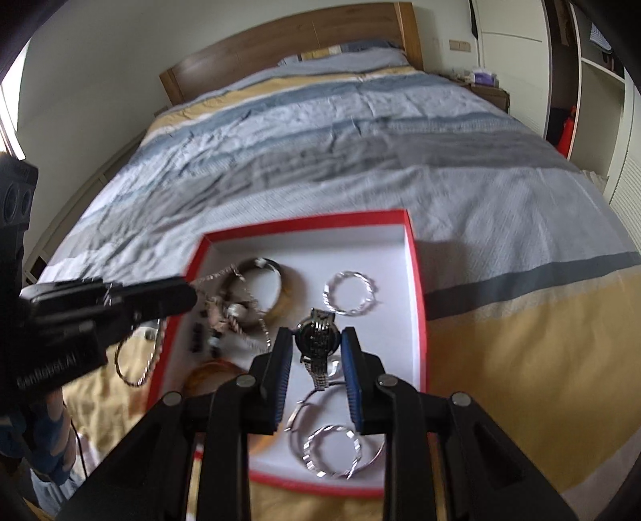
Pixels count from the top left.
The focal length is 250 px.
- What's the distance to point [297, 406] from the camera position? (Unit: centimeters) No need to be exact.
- ~16 centimeters
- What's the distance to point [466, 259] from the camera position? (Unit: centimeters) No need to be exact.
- ~19 centimeters
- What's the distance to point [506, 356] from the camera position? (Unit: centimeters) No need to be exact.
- ~13 centimeters
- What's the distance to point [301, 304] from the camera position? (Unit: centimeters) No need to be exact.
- ~21 centimeters
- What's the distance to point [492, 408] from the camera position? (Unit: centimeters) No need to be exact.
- ~11 centimeters
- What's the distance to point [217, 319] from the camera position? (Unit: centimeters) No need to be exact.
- ~20 centimeters
